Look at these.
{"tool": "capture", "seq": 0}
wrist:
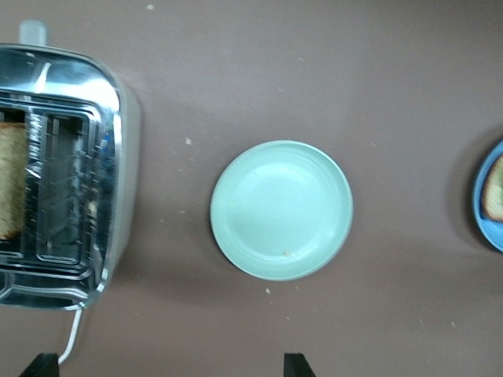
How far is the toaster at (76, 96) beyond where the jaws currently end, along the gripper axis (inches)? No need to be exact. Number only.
7
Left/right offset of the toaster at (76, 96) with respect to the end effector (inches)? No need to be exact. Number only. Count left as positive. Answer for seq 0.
4
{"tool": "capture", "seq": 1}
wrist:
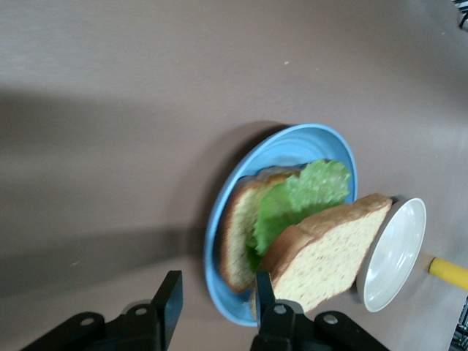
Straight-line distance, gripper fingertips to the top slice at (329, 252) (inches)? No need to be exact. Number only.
4
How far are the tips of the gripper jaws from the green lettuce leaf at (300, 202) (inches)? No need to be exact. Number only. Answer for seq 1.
4
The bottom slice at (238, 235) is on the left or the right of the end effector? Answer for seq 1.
right
